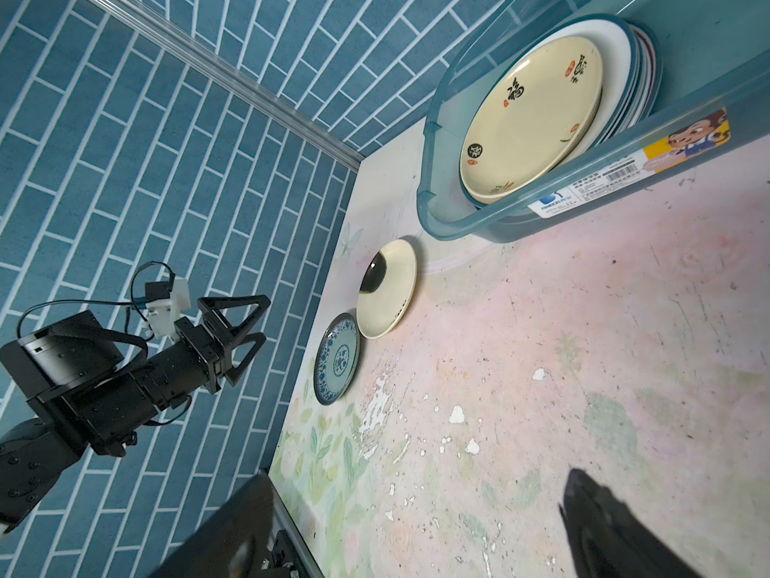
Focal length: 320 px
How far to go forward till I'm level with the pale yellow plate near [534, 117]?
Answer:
30.4 centimeters
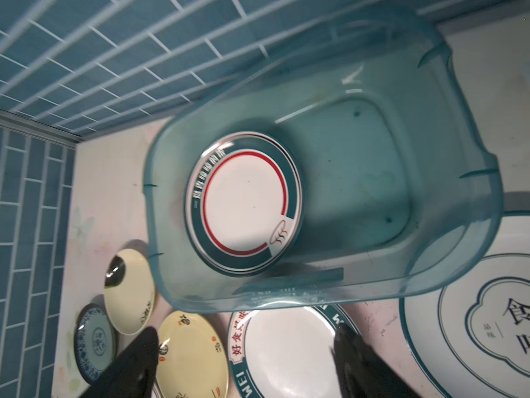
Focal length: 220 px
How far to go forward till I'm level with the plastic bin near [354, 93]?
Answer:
25.5 centimeters
